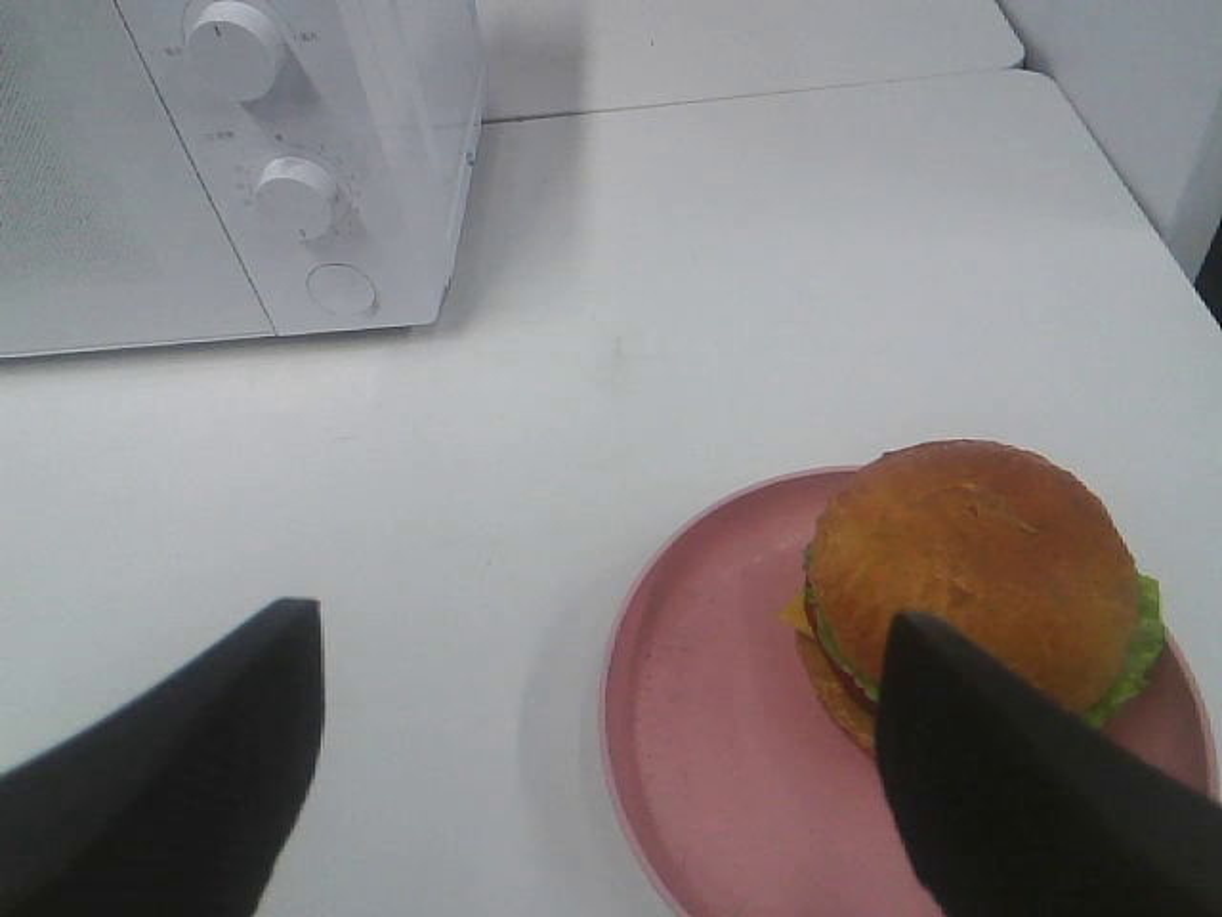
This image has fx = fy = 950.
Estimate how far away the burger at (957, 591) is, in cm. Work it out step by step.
True size ≈ 11.6 cm
Opposite edges: (786, 610), (1138, 571)
Size in pixels = sqrt((1138 - 786)^2 + (610 - 571)^2) = 354 px
Depth = focal length * true size / size in pixels = 950 * 11.6 / 354 = 31.1 cm
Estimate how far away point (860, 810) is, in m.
0.333
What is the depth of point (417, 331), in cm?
55.2
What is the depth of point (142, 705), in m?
0.083
